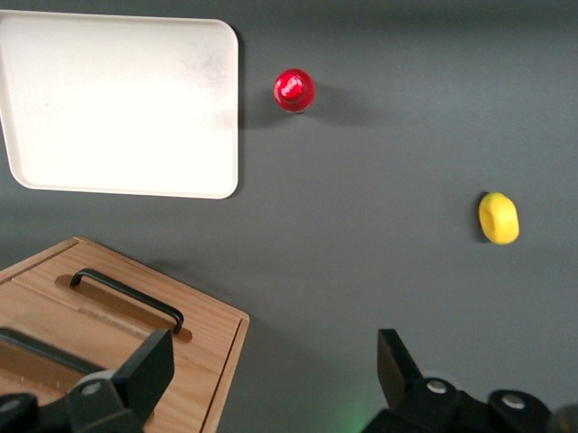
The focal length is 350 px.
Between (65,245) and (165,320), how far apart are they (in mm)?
217

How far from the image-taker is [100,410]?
85mm

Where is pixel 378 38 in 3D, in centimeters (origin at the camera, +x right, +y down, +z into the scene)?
(12.4, -26.0, 50.1)

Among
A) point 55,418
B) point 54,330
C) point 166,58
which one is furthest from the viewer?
point 166,58

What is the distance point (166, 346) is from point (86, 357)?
0.347 meters

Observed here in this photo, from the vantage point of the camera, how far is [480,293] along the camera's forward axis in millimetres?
611

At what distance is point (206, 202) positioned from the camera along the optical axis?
57.8cm

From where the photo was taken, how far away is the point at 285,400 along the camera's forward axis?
687mm

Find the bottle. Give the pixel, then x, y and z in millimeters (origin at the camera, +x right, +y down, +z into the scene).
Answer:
(293,90), at (1, -129, 355)

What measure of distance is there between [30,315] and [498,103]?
699 millimetres

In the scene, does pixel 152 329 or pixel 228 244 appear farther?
pixel 228 244

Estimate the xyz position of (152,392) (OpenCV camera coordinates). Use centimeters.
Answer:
(-4.9, 6.1, 12.0)

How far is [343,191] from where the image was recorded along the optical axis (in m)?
0.567

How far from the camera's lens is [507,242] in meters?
0.541

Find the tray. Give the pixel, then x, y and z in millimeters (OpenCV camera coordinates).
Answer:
[118,104], at (-272, -176, 538)

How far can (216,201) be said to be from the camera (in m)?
0.577

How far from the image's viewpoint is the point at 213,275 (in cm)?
61.5

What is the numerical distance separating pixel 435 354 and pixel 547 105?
1.508 ft

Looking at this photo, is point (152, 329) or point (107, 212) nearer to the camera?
point (152, 329)
